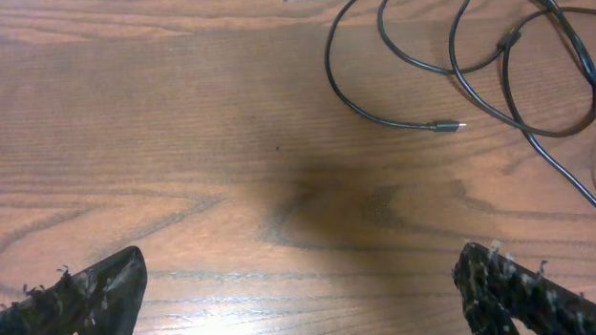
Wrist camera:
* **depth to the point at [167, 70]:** 310 millimetres
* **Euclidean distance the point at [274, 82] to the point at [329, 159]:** 96 millimetres
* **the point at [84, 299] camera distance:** 67 millimetres
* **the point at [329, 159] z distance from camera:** 285 millimetres
